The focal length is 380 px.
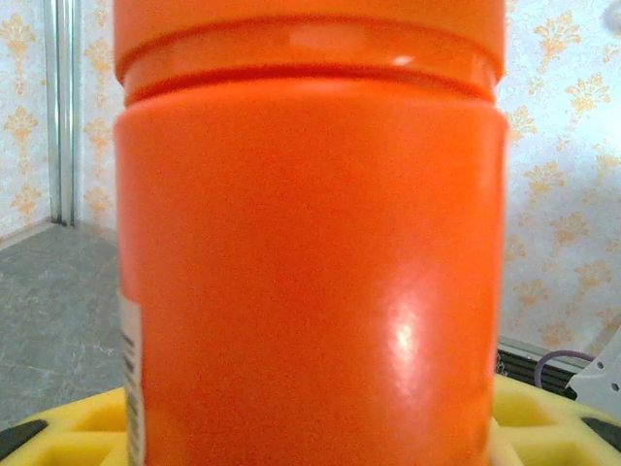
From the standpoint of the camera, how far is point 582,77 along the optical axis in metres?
0.509

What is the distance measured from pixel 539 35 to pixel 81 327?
69.5cm

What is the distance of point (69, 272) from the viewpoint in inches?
21.50

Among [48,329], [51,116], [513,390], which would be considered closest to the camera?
[513,390]

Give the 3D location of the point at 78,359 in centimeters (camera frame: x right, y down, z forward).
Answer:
(-25.1, 13.8, 41.6)

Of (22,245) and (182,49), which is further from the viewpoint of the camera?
(22,245)

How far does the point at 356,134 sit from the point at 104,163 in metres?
0.728

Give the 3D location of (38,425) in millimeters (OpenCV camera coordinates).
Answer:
(-44, 32, 63)

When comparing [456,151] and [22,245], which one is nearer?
[456,151]

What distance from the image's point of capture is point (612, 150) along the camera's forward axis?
533 mm

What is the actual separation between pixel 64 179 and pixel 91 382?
422 millimetres

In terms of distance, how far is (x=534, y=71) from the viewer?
20.38 inches

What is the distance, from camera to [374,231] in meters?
0.046

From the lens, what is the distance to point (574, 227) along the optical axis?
1.903 ft

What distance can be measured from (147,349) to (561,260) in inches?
27.44

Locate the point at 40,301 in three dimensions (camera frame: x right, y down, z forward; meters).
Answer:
(-0.337, 0.086, 0.480)

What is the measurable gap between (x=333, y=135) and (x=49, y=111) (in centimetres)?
73.6

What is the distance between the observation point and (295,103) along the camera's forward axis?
0.143ft

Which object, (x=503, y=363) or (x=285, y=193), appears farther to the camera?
(x=503, y=363)

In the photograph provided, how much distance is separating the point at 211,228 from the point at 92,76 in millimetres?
706

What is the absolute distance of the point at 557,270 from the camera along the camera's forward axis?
60.9 cm

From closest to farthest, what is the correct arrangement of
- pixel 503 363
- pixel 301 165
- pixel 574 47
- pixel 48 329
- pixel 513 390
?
pixel 301 165 < pixel 513 390 < pixel 48 329 < pixel 574 47 < pixel 503 363

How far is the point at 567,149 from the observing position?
1.785ft
